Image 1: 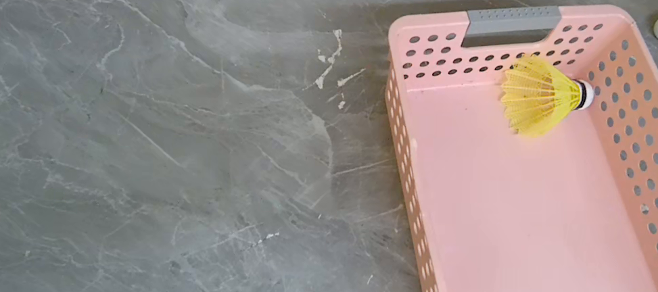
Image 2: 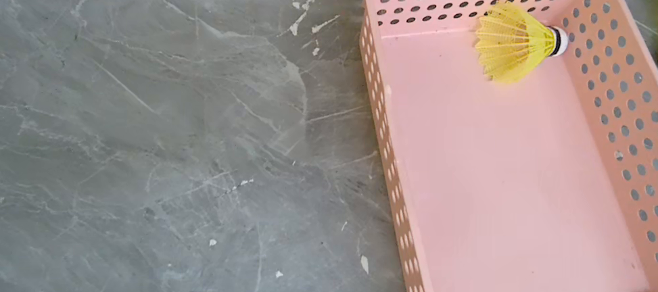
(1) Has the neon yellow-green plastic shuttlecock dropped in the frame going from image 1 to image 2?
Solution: no
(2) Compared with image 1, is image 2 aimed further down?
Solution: yes
